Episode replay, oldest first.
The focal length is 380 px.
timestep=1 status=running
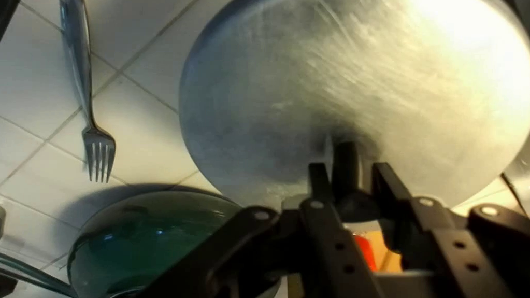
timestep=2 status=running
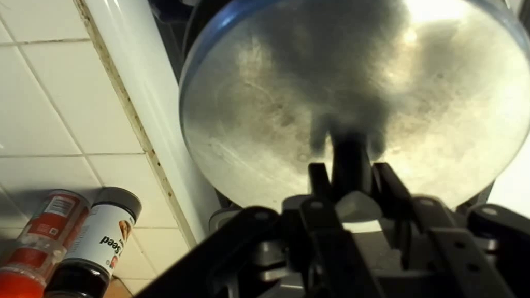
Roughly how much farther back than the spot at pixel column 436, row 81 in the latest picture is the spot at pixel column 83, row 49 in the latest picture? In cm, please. 14.6
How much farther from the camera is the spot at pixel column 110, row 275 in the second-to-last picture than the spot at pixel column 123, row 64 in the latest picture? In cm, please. 5.7
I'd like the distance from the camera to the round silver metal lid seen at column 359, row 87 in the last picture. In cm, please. 14.7
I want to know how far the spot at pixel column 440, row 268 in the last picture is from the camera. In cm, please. 9.2
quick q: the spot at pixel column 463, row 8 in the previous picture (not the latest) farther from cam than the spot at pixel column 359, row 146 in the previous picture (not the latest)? no
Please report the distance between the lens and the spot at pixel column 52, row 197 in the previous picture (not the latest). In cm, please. 40.5
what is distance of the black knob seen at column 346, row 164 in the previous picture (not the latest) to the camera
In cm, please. 15.5
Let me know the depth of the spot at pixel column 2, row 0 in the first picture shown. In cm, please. 19.7
